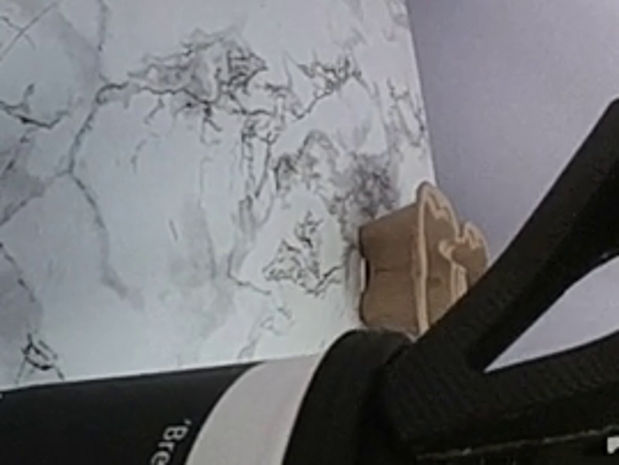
Give the depth of pixel (424,367) relative to the camera. I need it in centimeters.
Answer:
In camera coordinates, pixel (424,367) has a depth of 11.6 cm.
Any idea how far pixel (509,334) is from pixel (539,436), in centimeters?
Answer:
Pixel (509,334) and pixel (539,436) sit about 2.1 cm from each other.
Pixel (539,219) or pixel (155,353), which one's closer?
Answer:
Between pixel (155,353) and pixel (539,219), the one that comes first in depth is pixel (539,219).
What's the depth to pixel (10,229), in centimeters?
Answer:
Pixel (10,229) has a depth from the camera of 20.4 cm.
Of the two, pixel (539,436) and pixel (5,355), which one is farther back?
Answer:
Comparing pixel (539,436) with pixel (5,355), the object at greater depth is pixel (5,355).
What distance is pixel (509,334) from the camera at, in centimeters?
Answer:
Relative to the camera, pixel (509,334) sits at a depth of 12.2 cm.
